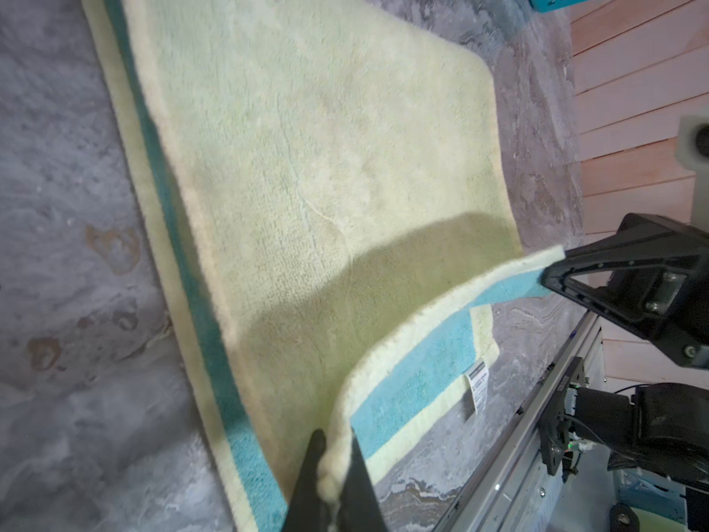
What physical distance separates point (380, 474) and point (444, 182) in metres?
0.18

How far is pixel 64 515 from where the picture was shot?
79 mm

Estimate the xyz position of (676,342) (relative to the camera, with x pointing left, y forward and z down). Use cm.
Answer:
(-20.6, 20.6, 4.6)

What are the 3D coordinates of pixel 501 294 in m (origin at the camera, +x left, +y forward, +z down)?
(-0.100, 0.212, 0.019)

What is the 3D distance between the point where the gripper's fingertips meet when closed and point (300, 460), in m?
0.04

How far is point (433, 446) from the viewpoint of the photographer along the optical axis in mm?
212

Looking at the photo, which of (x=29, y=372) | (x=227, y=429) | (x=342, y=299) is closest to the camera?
(x=29, y=372)

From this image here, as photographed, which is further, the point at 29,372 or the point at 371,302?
the point at 371,302

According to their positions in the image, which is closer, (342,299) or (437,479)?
(342,299)

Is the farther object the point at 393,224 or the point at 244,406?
the point at 393,224

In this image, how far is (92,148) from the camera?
88 mm

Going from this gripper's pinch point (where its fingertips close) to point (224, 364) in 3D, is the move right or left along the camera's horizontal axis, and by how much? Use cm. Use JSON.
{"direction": "left", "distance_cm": 4.2}

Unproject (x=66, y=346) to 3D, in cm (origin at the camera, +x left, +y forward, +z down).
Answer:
(8.5, 8.1, 2.2)

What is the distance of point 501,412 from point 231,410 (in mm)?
278

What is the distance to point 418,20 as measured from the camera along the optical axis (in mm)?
216

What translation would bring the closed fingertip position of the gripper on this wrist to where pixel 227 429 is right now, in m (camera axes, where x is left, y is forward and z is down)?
(0.042, 0.019, 0.007)

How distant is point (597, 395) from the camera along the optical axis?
1.348ft

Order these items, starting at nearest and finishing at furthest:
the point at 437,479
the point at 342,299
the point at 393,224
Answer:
the point at 342,299 < the point at 393,224 < the point at 437,479

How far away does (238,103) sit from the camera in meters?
0.12

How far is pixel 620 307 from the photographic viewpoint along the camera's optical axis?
0.23 metres

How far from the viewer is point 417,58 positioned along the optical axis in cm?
20.7

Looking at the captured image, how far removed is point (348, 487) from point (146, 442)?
74mm

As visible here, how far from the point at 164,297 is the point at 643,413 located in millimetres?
503

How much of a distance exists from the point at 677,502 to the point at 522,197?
79.4 centimetres

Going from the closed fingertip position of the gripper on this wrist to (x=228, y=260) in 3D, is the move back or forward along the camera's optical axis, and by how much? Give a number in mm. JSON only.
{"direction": "forward", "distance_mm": 18}

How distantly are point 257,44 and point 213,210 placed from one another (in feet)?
0.23

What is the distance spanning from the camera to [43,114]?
80mm
